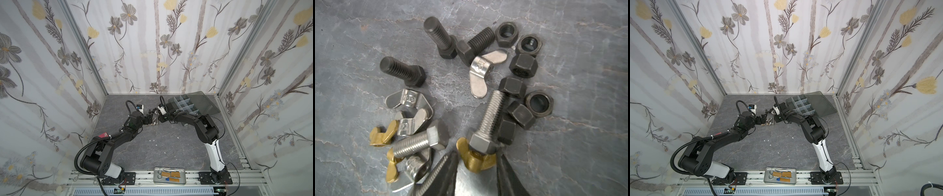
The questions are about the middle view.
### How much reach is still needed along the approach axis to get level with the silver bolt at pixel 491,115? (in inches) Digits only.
0.6

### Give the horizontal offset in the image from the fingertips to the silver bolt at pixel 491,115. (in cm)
right by 1.5

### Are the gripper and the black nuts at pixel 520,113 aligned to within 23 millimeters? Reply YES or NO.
NO.

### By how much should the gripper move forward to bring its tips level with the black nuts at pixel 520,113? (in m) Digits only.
0.008

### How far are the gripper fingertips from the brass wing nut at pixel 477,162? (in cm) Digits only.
0.5

